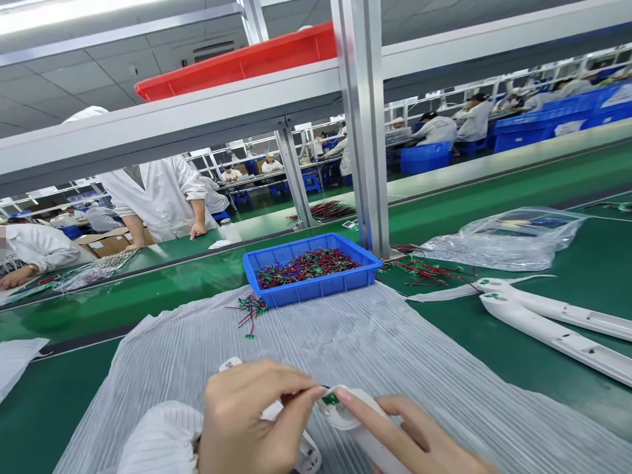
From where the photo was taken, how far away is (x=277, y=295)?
0.40 metres

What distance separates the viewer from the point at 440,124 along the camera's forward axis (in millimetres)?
4200

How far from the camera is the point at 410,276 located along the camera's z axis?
19.08 inches

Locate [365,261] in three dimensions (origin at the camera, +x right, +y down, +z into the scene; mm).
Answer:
(91, 65, 475)

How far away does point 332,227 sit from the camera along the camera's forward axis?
835 millimetres

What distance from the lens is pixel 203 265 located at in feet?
3.50

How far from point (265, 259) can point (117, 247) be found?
2008 mm

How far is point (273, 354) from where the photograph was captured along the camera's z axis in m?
0.32

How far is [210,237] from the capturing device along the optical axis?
37.06 inches

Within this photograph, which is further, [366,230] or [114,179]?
[114,179]

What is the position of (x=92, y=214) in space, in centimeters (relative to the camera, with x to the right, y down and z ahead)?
(-395.5, -55.4, 269.8)

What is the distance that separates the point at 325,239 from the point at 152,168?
0.85m

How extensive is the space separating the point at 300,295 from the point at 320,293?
0.04 meters

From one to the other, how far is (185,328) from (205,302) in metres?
0.07

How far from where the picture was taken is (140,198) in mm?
777

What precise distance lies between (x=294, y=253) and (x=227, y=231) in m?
0.34

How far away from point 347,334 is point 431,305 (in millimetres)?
150

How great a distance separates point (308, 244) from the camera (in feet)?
1.80

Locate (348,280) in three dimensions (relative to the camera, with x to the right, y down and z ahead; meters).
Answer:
(0.056, 0.108, 0.436)

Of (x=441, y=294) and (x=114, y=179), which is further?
(x=114, y=179)
